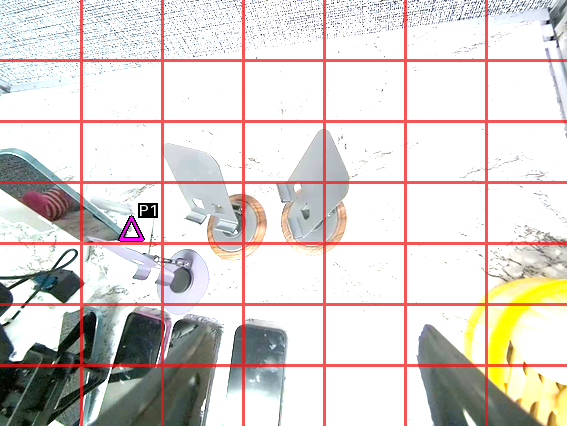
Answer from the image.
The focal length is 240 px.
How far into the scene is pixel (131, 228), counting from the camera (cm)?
35.9 cm
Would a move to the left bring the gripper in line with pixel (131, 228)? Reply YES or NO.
YES
